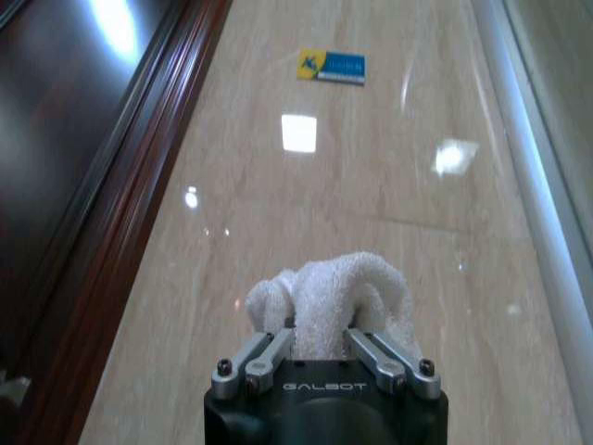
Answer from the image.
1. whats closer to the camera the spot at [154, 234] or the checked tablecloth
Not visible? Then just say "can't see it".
can't see it
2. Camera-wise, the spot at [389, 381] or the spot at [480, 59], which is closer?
the spot at [389, 381]
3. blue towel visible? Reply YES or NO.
NO
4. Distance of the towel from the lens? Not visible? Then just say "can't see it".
about 18.1 cm
